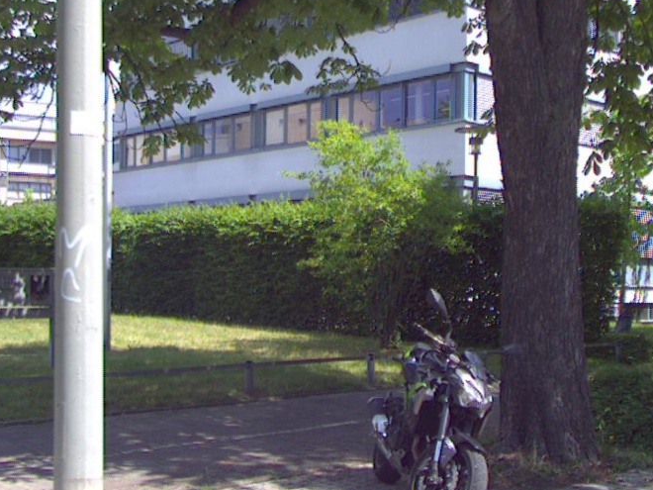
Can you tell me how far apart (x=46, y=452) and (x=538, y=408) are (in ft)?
13.6

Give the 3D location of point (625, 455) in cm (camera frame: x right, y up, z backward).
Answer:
(240, -164, -809)

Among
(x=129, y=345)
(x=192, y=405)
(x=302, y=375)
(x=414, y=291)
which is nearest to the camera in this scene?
(x=192, y=405)

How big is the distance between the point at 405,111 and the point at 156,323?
935 centimetres

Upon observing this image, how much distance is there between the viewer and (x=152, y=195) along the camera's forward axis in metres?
37.6

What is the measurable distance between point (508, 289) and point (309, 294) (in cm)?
1450

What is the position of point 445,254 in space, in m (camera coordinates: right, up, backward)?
(2.35, -0.20, -19.93)

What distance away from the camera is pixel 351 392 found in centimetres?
1236

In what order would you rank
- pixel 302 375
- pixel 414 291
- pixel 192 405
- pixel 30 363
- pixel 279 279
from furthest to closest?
pixel 279 279
pixel 414 291
pixel 30 363
pixel 302 375
pixel 192 405

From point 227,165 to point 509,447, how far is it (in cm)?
2733

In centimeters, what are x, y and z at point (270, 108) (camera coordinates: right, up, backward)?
(-190, 436, -3280)

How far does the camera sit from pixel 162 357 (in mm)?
15756

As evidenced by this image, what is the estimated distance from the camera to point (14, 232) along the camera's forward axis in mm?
31992

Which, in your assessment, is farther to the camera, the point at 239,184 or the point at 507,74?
the point at 239,184

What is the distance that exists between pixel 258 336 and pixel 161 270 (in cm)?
605

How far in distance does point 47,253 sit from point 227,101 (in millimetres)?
8318

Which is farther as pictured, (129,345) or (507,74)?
(129,345)

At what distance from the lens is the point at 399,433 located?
256 inches

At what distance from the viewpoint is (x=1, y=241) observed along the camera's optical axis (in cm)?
3274

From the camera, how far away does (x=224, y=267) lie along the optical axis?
981 inches

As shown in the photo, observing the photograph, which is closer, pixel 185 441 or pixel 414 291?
pixel 185 441

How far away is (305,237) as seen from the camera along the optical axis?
879 inches

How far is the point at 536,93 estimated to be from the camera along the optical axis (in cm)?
799
